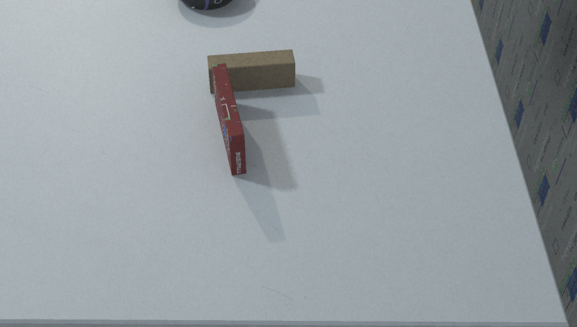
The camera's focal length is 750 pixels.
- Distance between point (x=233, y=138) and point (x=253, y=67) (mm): 106
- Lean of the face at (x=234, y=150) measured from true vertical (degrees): 0
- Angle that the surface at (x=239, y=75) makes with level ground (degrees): 90
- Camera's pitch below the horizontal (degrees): 46
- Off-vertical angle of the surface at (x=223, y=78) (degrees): 90
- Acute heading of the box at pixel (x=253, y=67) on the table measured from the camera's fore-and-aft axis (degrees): 82
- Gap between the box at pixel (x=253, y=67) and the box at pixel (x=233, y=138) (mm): 12
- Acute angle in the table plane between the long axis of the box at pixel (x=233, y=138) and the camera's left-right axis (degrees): 78
